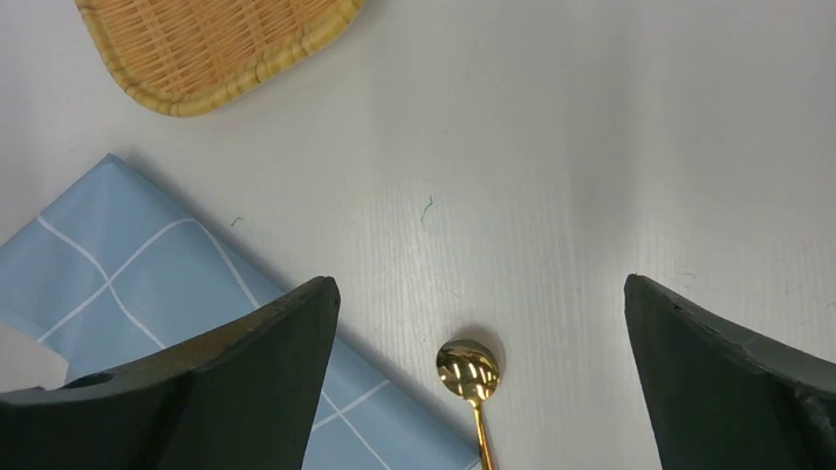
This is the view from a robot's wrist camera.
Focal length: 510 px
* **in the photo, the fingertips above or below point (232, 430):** Above.
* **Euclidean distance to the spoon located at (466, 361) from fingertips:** 17 centimeters.
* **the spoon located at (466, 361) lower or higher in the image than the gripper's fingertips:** Lower.
